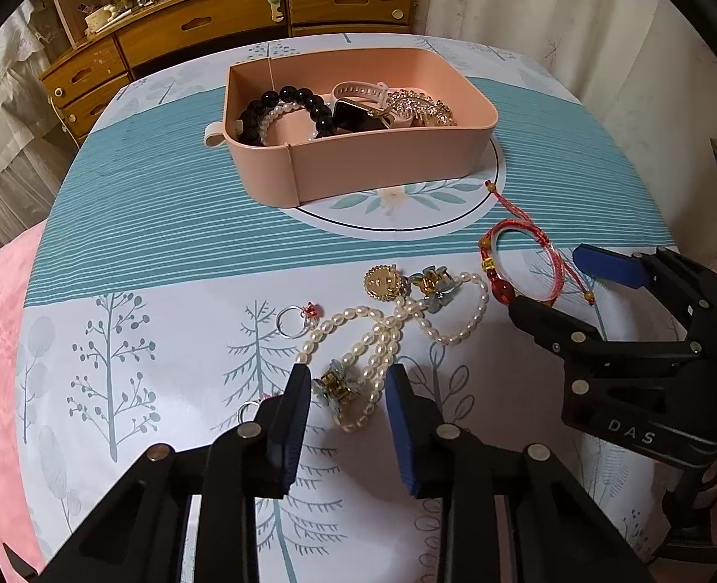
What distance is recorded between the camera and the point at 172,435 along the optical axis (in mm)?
125

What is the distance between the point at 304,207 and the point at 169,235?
0.307 feet

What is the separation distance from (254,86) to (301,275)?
17.7 cm

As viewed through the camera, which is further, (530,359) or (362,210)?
(362,210)

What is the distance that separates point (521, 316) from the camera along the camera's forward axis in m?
0.145

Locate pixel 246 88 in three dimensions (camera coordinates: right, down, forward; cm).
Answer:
(-9.1, -17.0, 20.1)

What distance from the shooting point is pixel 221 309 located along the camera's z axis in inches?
6.07

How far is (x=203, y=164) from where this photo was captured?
0.647 ft

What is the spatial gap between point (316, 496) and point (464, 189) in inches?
8.07

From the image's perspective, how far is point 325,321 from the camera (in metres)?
0.155

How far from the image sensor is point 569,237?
0.186 meters

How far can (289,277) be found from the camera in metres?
0.163

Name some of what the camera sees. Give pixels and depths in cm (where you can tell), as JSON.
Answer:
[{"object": "red cord bracelet", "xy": [523, 263]}, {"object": "pearl necklace", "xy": [375, 337]}, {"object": "gold brooch", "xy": [384, 283], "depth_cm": 15.9}, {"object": "black bead bracelet", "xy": [290, 104]}, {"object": "pink tray", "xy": [385, 168], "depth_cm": 17.3}, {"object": "silver ring", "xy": [290, 322]}]

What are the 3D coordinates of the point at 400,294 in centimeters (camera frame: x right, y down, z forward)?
(2.2, 0.2, 15.9)

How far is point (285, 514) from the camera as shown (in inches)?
4.53

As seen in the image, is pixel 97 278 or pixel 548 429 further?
pixel 97 278

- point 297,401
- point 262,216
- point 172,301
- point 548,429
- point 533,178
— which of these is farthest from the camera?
point 533,178

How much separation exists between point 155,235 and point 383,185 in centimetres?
15.7
